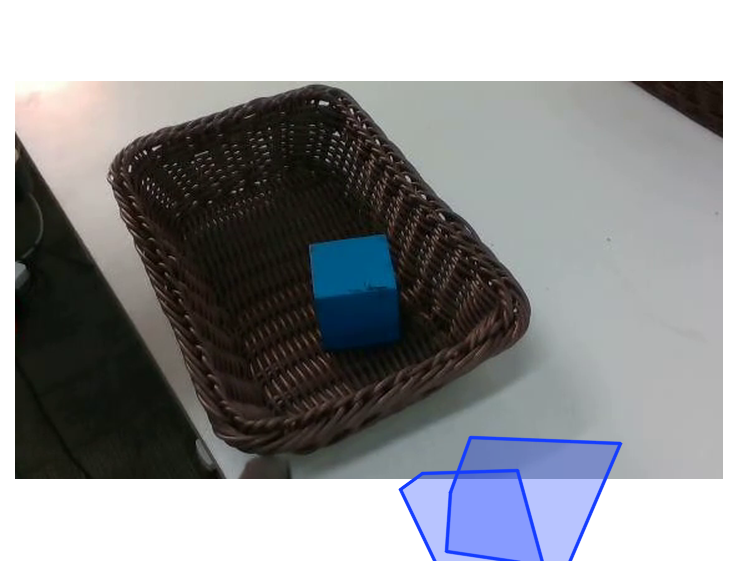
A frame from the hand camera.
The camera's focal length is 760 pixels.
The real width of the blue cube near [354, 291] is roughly 0.049m.
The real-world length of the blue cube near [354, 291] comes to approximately 0.069m.
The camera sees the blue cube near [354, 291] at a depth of 0.449m.
